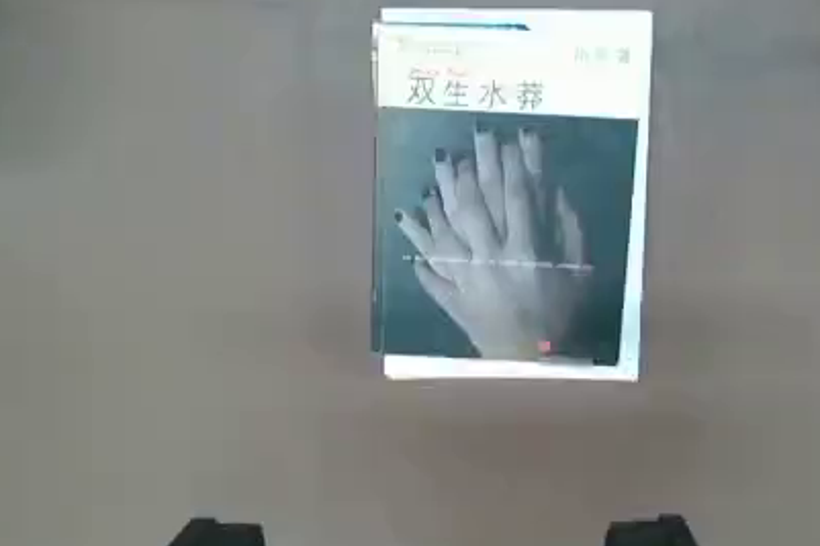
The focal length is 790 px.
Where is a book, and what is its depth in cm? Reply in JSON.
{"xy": [510, 203], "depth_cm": 49.9}
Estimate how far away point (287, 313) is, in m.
0.575
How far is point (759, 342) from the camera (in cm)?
57.1
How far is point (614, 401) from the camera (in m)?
0.581
